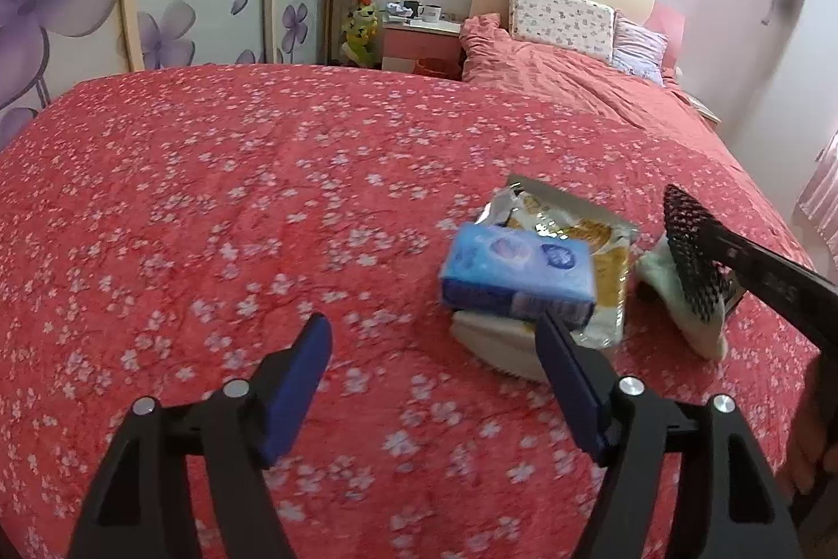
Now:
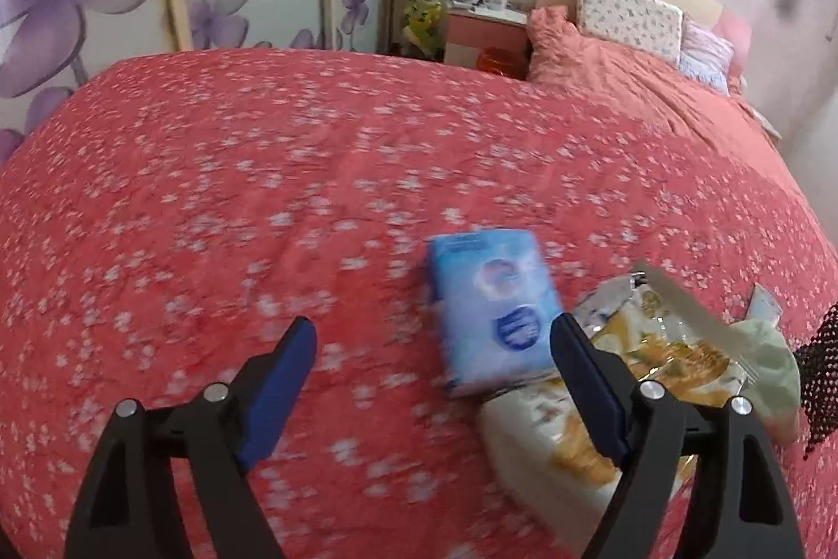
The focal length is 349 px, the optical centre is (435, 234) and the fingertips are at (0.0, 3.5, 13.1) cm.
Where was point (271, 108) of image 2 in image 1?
[224, 113]
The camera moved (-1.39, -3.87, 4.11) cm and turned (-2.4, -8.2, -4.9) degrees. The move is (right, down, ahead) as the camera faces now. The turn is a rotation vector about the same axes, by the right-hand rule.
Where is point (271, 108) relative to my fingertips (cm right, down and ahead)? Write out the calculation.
Match in image 1: (224, 113)
Lens distortion: too large to triangulate
Estimated depth: about 25.3 cm
Right of the camera: about -13.6 cm
Down from the camera: about -10.4 cm
From the fingertips = (right, down, depth) - fingertips = (-13.6, -10.4, 25.3) - (0.0, 3.5, 13.1) = (-13.6, -13.9, 12.2) cm
Between the fingers? no
